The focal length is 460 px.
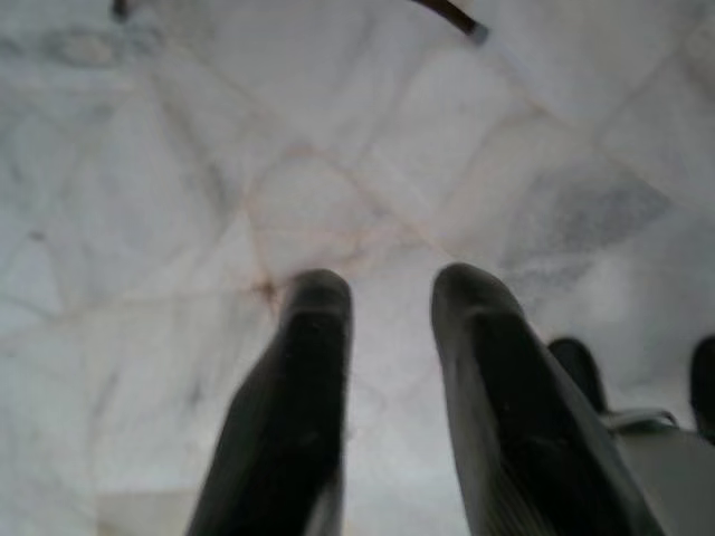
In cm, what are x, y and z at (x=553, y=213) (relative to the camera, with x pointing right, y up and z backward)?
(26.6, 7.5, -62.4)

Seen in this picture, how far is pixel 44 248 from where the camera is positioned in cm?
83.9

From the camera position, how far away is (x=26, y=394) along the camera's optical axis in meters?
0.837

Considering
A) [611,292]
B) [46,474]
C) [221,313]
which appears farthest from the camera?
[46,474]

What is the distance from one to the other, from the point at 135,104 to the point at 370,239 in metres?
0.509

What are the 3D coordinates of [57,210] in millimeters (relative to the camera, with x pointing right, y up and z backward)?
(-560, 107, -837)

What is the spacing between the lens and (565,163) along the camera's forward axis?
624 millimetres

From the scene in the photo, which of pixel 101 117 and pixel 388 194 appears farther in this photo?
pixel 101 117

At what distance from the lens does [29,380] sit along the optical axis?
836mm

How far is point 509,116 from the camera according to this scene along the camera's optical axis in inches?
25.35

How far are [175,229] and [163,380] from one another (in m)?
0.255

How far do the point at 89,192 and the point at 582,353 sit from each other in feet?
2.807

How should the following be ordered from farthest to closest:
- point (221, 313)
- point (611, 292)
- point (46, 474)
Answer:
1. point (46, 474)
2. point (221, 313)
3. point (611, 292)

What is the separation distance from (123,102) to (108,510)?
2.390 ft

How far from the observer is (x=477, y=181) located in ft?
2.132

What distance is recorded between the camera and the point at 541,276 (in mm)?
623

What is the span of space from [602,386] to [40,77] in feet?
3.574

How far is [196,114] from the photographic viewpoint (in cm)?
78.4

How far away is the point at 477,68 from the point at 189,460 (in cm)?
76.0

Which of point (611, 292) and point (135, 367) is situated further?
point (135, 367)

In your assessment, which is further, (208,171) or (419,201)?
(208,171)

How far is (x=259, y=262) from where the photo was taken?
2.356 feet

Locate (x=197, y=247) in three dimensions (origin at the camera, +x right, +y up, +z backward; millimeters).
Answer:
(-270, 34, -753)
